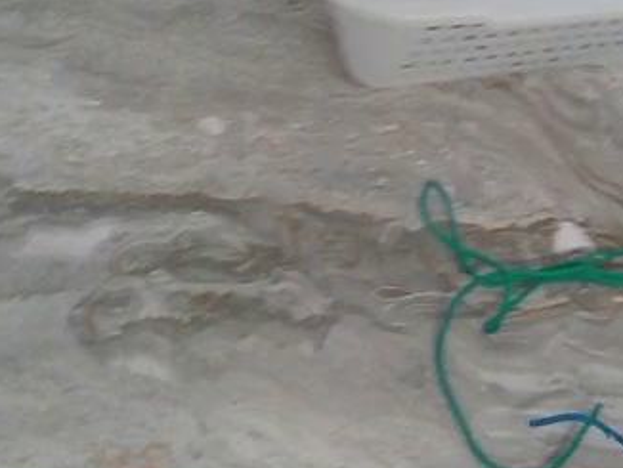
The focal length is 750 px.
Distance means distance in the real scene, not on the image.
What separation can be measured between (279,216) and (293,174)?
0.022 metres

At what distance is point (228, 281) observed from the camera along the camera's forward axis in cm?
33.0

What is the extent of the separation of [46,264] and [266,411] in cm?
10.9

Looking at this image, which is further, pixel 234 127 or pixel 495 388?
pixel 234 127

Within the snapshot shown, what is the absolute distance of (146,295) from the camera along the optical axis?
0.325 metres

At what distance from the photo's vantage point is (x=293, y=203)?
1.139 feet

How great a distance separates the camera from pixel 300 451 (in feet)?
0.993

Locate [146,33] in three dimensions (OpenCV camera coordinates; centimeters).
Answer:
(-7.8, -9.6, 37.8)

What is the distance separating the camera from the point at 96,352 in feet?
1.027

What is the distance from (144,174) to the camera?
0.347 meters

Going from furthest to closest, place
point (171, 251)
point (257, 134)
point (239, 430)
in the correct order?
point (257, 134) > point (171, 251) > point (239, 430)

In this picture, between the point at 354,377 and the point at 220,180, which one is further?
the point at 220,180

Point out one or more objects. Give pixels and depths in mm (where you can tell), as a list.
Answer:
- green cable (507, 272)
- white basket (536, 21): 273 mm
- table (98, 167): 346 mm

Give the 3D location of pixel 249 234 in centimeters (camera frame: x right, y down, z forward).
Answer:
(-2.6, 0.0, 33.9)

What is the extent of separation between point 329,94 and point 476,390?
0.524 feet

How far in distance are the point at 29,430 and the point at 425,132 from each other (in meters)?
0.215

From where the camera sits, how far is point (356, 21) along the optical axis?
0.304 meters

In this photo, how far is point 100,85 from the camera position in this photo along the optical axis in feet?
1.193
